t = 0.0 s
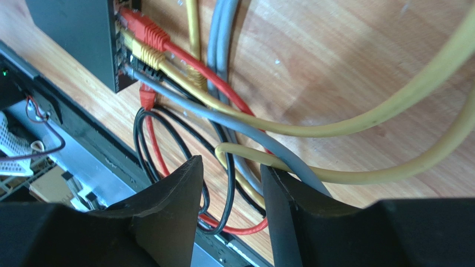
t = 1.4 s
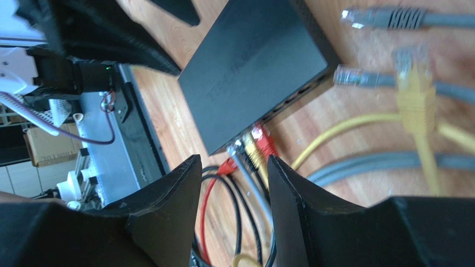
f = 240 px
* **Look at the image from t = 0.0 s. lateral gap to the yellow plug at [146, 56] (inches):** left: 2.3
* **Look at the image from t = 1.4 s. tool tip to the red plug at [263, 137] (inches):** 2.7
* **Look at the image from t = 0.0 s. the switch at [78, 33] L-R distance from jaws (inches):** left: 4.6
